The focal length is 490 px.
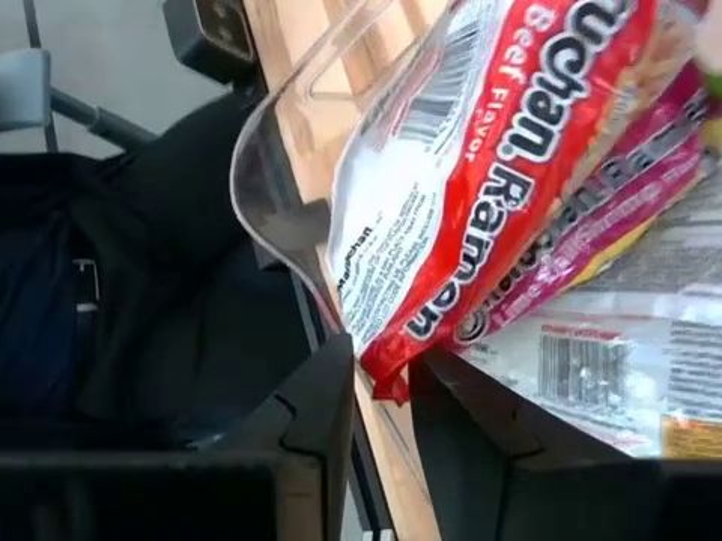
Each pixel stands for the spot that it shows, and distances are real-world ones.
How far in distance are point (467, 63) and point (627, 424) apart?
0.385 feet

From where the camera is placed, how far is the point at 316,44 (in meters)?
0.296

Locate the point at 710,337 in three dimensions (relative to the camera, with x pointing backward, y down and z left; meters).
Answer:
(-0.138, 0.018, -0.095)

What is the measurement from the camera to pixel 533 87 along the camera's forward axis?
99 mm

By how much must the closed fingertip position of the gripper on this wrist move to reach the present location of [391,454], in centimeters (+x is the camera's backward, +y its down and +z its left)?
(-16.0, 8.2, -1.2)

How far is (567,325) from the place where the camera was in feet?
0.547

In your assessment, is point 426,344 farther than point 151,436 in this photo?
No

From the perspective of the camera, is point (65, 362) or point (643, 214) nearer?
point (643, 214)

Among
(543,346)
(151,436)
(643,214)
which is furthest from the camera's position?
(151,436)

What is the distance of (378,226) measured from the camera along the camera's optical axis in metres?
0.111

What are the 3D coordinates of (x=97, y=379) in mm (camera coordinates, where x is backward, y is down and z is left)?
(-608, 140, 339)

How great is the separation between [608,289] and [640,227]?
0.021 meters

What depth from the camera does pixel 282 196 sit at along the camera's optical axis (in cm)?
31.2

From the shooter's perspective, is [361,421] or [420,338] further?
[361,421]

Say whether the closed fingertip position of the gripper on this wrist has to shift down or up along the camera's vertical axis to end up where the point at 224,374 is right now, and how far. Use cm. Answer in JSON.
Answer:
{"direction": "down", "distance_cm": 11.1}

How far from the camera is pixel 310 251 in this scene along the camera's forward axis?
0.964 feet

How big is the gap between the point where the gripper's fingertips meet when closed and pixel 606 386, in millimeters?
88

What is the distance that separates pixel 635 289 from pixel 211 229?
0.606m

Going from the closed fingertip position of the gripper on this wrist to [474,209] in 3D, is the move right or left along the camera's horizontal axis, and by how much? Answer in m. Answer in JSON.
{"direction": "right", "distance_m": 0.018}

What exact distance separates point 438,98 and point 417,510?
0.739 ft

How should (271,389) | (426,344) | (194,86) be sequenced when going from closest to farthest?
1. (426,344)
2. (271,389)
3. (194,86)

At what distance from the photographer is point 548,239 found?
0.501ft

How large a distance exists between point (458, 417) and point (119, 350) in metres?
0.631

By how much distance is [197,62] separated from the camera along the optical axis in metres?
0.292

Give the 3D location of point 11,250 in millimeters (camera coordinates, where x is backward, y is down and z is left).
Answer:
(-589, -26, 440)

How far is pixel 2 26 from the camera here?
2.126 m

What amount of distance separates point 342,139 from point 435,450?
0.772ft
